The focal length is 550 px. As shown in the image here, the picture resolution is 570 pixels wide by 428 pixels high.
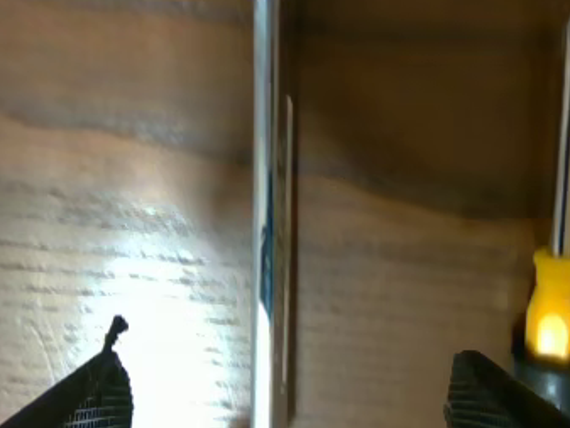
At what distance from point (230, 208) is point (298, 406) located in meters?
0.055

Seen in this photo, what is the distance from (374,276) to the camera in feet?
0.428

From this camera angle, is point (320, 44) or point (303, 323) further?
point (303, 323)

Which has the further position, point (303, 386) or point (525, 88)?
point (303, 386)

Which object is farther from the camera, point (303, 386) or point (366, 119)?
point (303, 386)

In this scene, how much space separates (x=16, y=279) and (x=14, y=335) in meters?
0.015

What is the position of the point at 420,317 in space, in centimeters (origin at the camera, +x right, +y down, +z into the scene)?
(3.3, 2.5, 13.3)

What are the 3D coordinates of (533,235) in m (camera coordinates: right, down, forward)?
(0.058, 0.005, 0.127)

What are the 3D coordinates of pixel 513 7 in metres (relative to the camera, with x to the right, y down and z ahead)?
(0.047, -0.043, 0.112)

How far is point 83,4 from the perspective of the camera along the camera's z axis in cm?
11.2

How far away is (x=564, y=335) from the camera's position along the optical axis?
0.120 metres

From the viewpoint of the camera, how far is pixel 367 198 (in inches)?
4.90

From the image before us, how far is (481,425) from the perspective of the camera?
8.2cm

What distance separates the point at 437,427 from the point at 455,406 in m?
0.053

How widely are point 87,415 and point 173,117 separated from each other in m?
0.064

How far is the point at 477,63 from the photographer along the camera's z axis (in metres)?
0.115

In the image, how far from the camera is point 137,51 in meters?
0.115

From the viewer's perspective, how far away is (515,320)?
0.437 feet

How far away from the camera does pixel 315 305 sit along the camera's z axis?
0.133m

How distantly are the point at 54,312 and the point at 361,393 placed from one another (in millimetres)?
78
